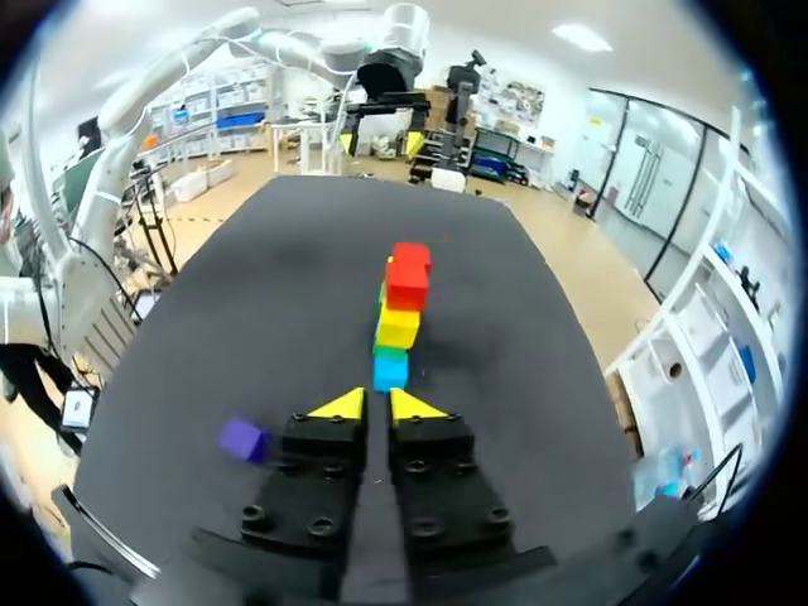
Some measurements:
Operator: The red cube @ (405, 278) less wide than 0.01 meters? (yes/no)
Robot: no
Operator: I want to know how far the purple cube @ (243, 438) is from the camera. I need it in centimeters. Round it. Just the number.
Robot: 17
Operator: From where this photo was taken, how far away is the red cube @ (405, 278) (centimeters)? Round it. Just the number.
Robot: 21
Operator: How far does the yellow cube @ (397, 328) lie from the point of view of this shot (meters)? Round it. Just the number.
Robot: 0.22
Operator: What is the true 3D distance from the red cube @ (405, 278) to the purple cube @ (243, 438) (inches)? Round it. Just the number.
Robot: 7
